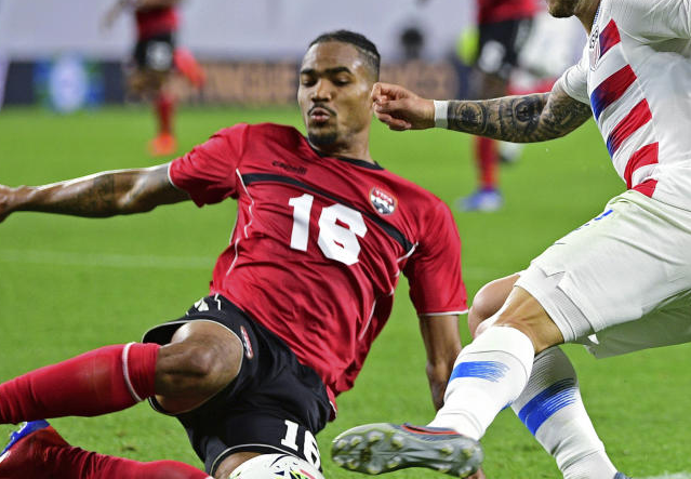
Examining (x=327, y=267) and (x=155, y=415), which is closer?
(x=327, y=267)

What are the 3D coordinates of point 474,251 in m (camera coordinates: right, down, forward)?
(0.85, 0.08, 19.55)

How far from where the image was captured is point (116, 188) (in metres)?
8.69

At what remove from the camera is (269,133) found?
8.76 m

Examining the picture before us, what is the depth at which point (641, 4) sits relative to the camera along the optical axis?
23.5 feet

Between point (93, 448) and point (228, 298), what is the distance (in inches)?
69.6

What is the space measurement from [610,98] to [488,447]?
278cm

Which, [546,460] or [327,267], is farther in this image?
[546,460]

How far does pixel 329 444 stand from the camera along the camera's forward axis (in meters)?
10.4

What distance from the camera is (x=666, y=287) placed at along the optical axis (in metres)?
7.05

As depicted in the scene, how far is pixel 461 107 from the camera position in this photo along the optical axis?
27.9ft

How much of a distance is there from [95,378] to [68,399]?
0.32 ft

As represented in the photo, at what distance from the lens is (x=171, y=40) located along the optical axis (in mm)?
35235

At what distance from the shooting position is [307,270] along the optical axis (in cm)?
829

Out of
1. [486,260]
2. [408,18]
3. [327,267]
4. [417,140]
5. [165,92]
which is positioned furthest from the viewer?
[408,18]

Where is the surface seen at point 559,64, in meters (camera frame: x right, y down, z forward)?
(2.50, -2.05, 34.74)

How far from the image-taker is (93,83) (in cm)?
4810

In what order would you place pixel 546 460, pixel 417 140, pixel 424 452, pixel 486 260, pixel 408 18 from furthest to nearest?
pixel 408 18 → pixel 417 140 → pixel 486 260 → pixel 546 460 → pixel 424 452

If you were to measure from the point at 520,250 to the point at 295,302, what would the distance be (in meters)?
11.4

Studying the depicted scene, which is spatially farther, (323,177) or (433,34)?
(433,34)

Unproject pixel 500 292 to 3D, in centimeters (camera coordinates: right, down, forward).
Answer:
(42, 14, 800)

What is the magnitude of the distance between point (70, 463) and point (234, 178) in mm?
1092

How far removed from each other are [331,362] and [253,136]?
84cm
